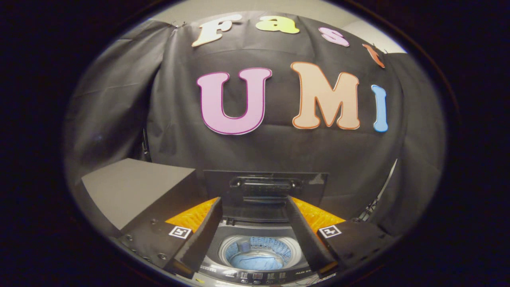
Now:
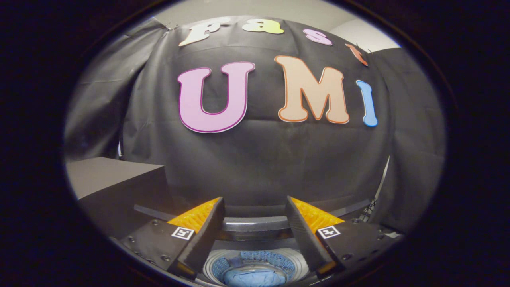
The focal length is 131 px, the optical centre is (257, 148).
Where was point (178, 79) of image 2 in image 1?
[197, 82]
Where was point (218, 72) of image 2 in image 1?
[236, 77]
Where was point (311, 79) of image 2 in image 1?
[326, 87]
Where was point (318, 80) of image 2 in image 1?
[332, 87]
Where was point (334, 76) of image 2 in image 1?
[349, 82]
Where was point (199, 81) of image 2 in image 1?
[219, 86]
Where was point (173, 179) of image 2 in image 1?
[199, 172]
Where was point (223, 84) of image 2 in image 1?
[242, 90]
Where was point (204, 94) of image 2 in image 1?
[224, 98]
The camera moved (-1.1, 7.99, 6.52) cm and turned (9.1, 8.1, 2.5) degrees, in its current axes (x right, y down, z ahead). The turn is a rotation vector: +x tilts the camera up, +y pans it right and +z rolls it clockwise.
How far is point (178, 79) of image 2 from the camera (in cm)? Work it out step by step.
In image 1: (197, 82)
Lens distortion: too large to triangulate
Estimated depth ~ 35.7 cm
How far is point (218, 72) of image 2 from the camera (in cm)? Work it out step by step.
In image 1: (236, 77)
Lens distortion: too large to triangulate
Estimated depth ~ 36.7 cm
